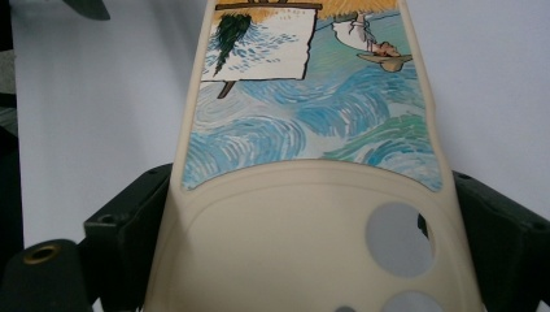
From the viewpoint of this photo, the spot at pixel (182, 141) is 3.0 inches away.
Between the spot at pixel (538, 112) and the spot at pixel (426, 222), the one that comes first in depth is the spot at pixel (426, 222).
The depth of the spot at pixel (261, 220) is 2.5 inches.
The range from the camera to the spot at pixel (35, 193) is 7.6 inches.
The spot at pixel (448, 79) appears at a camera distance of 7.3 inches.
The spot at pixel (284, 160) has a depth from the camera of 2.8 inches.
